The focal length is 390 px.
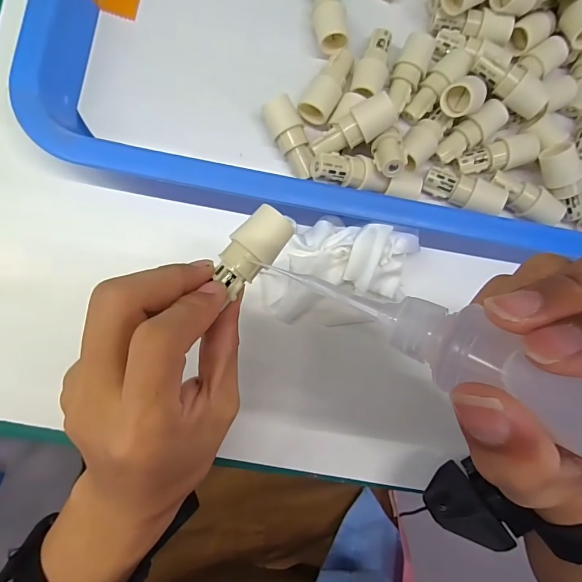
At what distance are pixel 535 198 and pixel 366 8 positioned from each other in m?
0.184

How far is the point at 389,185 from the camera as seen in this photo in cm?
25.9

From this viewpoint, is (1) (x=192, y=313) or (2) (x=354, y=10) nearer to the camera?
(1) (x=192, y=313)

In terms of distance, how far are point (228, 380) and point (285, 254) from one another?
10.3 centimetres

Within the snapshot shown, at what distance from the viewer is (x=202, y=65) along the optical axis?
0.276 meters

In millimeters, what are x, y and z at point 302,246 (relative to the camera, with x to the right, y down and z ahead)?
(8, -29, 256)

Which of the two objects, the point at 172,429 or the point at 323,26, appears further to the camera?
the point at 323,26

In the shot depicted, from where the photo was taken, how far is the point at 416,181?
26.1cm

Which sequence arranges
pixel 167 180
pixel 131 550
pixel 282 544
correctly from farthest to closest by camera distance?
pixel 282 544, pixel 167 180, pixel 131 550

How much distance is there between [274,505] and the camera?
43.3 centimetres

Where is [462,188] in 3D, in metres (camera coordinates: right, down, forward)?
(0.116, -0.069, 0.265)

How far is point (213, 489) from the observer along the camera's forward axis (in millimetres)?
436

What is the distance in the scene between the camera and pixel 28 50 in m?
0.229

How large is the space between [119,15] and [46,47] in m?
0.063

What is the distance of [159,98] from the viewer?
265mm

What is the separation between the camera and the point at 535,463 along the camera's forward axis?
106 millimetres

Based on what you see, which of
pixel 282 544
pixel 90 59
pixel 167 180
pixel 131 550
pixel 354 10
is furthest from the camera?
pixel 282 544

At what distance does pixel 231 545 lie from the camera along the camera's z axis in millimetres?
412

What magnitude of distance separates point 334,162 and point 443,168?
84mm

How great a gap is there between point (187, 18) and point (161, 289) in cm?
23.0

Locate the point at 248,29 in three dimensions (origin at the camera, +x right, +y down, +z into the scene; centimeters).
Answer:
(-3.1, -18.7, 28.1)

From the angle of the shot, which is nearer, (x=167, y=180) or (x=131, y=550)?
(x=131, y=550)

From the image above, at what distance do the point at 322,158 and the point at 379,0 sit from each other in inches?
5.76
